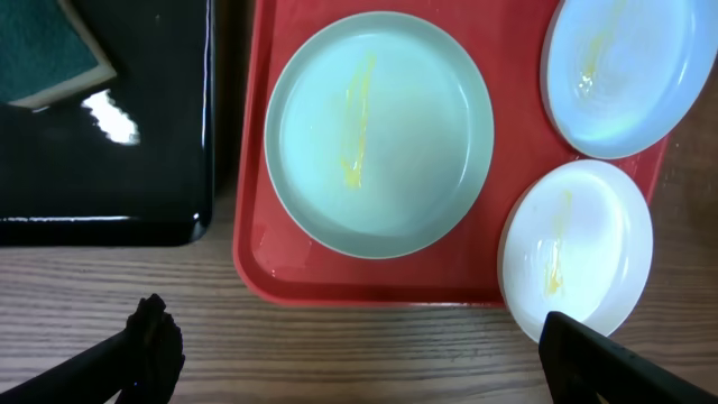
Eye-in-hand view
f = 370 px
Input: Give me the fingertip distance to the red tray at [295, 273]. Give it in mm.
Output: 212 mm away.
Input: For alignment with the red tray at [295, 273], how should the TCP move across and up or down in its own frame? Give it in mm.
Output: To line the gripper up with the red tray at [295, 273] in its own frame, it should move 53 mm to the left and 111 mm down.
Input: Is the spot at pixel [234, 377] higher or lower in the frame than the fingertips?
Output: In the frame, the spot at pixel [234, 377] appears lower than the fingertips.
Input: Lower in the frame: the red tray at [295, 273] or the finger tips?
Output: In the frame, the finger tips appear lower than the red tray at [295, 273].
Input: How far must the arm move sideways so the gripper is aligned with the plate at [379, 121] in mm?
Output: For the plate at [379, 121]: 16 mm to the right.
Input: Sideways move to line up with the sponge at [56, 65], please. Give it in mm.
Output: Roughly 170 mm to the left for the sponge at [56, 65].
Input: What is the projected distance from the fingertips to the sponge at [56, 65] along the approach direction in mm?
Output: It's 144 mm.
